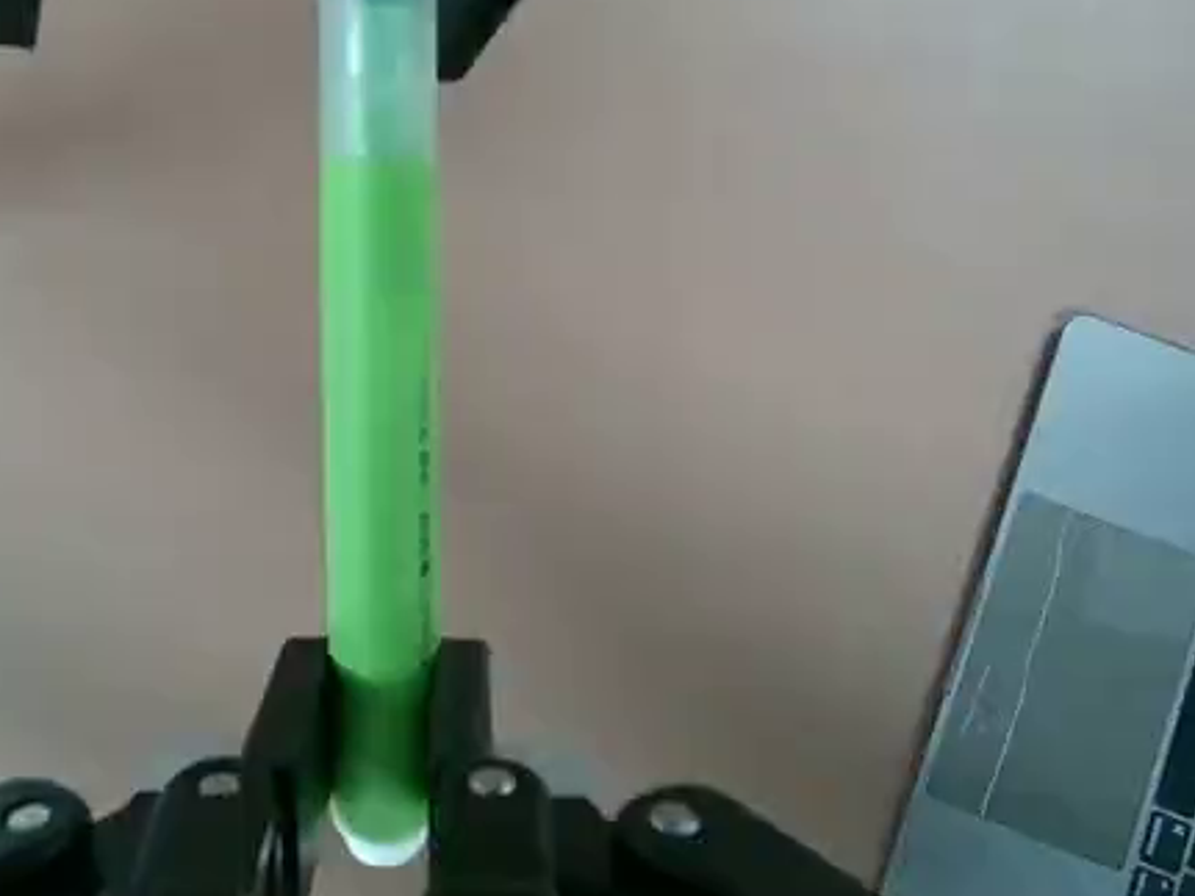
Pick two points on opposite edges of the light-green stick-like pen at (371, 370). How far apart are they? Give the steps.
Real size ≈ 1.4 cm
Edge pixels: (323, 370), (433, 370)
Size in pixels = 433 - 323 = 110 px
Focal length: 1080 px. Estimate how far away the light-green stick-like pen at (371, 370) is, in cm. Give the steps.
Distance = focal length × real size / size in pixels = 1080 × 1.4 / 110 = 13.7 cm
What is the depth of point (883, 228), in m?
0.49
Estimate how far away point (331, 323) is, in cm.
14.0
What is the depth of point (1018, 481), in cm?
46.7
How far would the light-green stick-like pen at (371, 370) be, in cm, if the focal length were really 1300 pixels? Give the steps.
Distance = focal length × real size / size in pixels = 1300 × 1.4 / 110 = 16.5 cm
